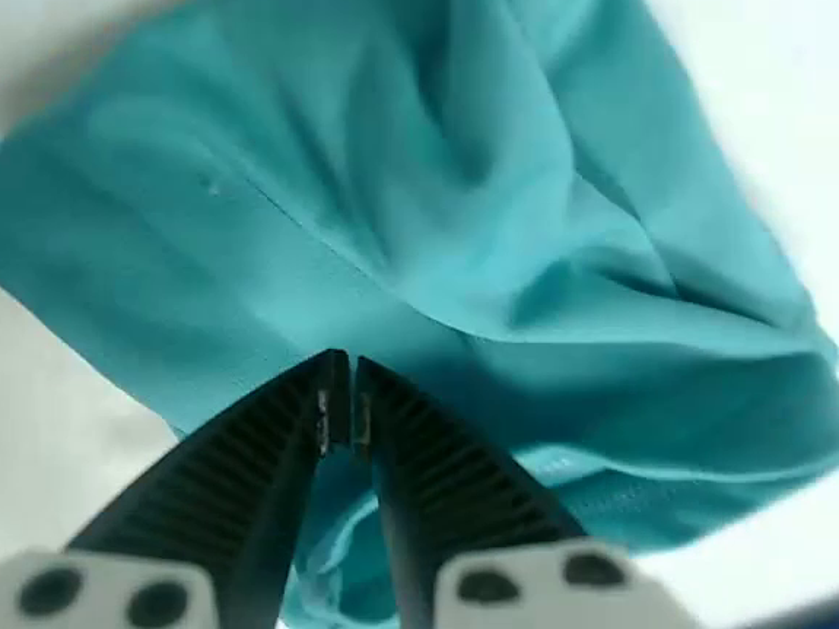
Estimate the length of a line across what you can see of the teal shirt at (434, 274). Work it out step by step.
Actual size ≈ 14.7 cm
Opposite edges: (167, 422), (708, 125)
Size in pixels = sqrt((708 - 167)^2 + (422 - 125)^2) = 617 px
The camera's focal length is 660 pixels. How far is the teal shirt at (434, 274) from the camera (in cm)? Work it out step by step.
Distance from the camera = focal length * actual size / size in pixels = 660 * 14.7 / 617 = 15.7 cm
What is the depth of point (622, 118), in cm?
15.0
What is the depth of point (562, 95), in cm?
14.9
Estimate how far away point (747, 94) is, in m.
0.152
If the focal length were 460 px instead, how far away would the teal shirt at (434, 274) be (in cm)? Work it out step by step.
Distance from the camera = focal length * actual size / size in pixels = 460 * 14.7 / 617 = 11.0 cm
